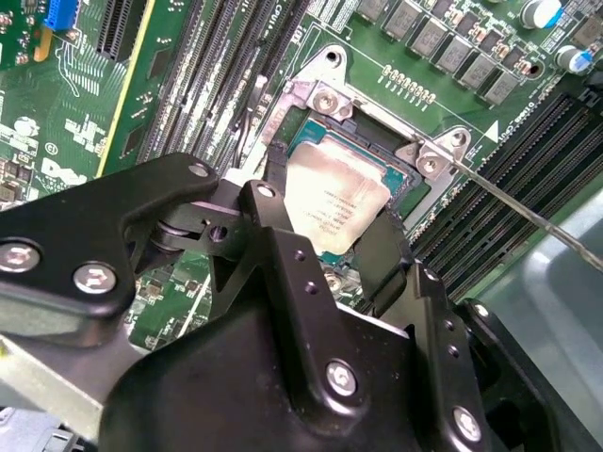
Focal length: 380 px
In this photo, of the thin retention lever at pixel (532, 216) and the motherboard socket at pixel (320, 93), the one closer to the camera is the motherboard socket.
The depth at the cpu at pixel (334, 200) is 0.144 metres.
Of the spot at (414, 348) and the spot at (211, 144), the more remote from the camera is the spot at (211, 144).
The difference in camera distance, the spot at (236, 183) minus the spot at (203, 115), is -0.023 metres.
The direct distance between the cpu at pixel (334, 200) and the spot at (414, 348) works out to 0.071 metres.
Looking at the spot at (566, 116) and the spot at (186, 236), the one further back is the spot at (566, 116).
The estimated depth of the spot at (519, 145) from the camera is 0.137 metres.
